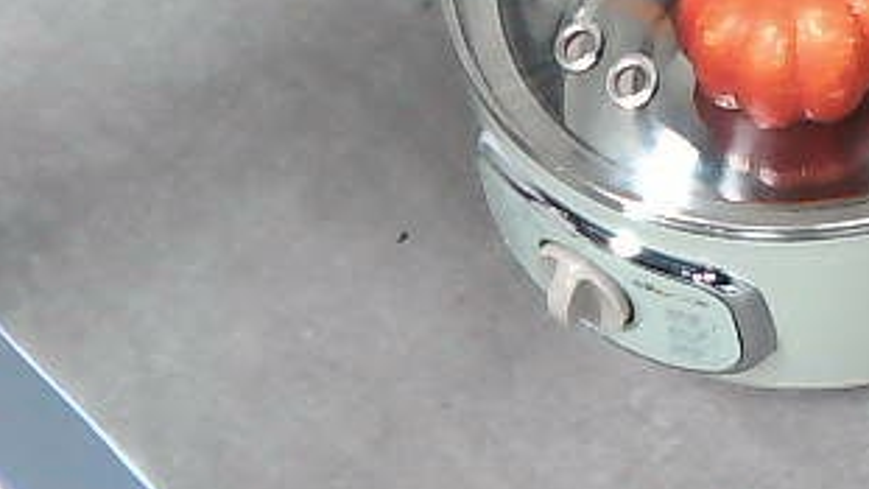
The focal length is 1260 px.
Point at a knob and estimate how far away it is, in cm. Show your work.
Position in the image: (582, 294)
Opposite edges: (543, 269), (623, 325)
Apparent size = √((623 - 543)² + (325 - 269)²) = 98 px
Real size ≈ 3.4 cm
Distance from the camera = focal length × real size / apparent size = 1260 × 3.4 / 98 = 43.7 cm
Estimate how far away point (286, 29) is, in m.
0.610
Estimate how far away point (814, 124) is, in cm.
46.3
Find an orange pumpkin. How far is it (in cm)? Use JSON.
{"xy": [794, 9], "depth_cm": 42.0}
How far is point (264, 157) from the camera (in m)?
0.586
